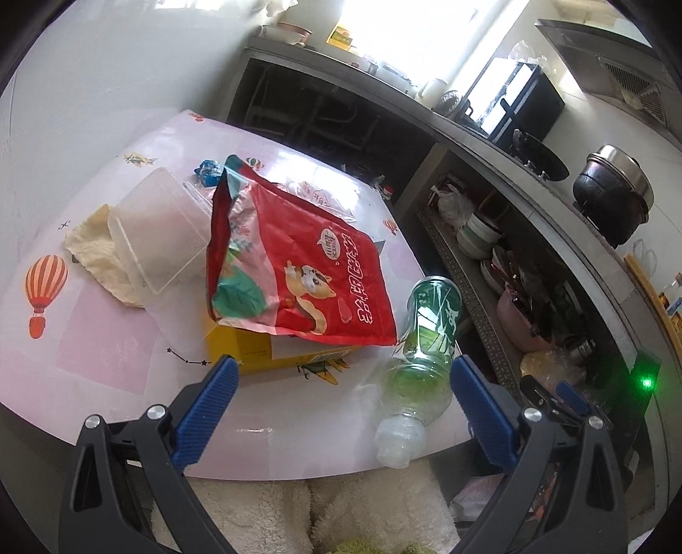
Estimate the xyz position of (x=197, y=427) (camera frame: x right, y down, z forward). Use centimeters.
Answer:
(-4.7, 4.6, 6.8)

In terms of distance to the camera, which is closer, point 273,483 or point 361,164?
point 273,483

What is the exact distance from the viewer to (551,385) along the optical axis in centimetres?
48.1

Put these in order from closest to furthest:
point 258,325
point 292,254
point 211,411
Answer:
point 211,411, point 258,325, point 292,254

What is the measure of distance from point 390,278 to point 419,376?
0.208 metres

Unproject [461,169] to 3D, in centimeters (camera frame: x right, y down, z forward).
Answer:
(54.8, -53.4, 101.4)

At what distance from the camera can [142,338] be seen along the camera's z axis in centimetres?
16.4

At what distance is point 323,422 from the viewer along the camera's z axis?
194 mm

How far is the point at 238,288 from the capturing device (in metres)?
0.138

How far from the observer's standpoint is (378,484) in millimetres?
187

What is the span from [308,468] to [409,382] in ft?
0.339

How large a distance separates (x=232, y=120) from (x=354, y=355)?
135.2 cm

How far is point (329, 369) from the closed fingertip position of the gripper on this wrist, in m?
0.110

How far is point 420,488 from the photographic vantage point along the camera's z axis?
7.58 inches

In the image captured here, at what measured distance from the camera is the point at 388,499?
179 millimetres

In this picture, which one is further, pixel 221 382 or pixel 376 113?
pixel 376 113

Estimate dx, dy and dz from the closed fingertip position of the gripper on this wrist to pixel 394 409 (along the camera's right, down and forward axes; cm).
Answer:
(4.1, 6.0, 5.5)

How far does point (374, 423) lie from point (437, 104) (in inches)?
71.81

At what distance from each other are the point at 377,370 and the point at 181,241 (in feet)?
0.700

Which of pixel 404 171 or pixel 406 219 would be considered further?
pixel 404 171

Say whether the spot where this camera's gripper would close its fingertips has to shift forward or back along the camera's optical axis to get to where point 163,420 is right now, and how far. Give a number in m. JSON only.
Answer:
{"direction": "back", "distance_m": 0.072}

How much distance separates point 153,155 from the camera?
0.316 meters

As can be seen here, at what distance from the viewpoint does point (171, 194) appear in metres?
0.169

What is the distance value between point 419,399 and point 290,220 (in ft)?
0.589

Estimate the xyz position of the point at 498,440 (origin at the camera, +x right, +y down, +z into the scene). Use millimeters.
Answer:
(50, 49, 62)

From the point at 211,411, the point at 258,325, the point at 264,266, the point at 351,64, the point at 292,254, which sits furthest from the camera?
the point at 351,64

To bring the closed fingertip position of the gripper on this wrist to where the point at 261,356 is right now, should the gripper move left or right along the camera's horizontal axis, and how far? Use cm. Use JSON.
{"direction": "left", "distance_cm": 5.7}
